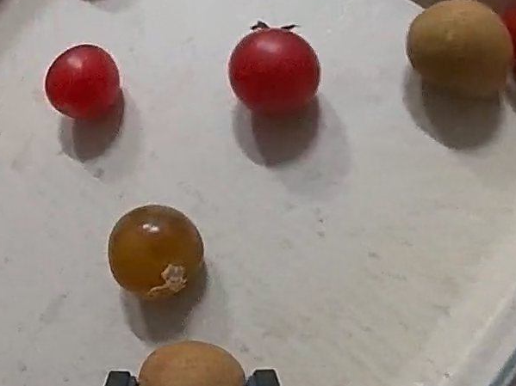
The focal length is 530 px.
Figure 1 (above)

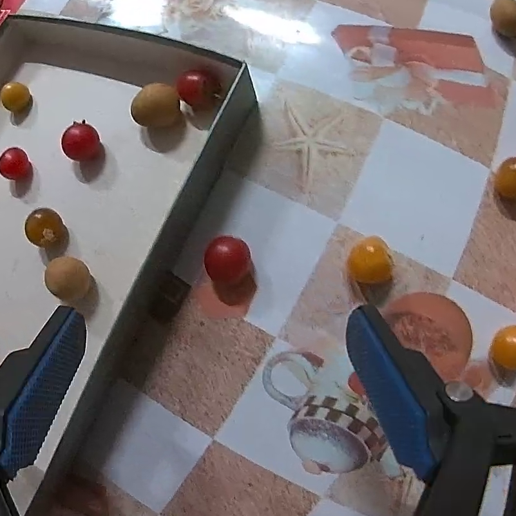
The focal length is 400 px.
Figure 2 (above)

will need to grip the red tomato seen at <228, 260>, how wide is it 2.2 cm.
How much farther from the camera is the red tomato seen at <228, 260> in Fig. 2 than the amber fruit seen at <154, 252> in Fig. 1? 6.1 cm.
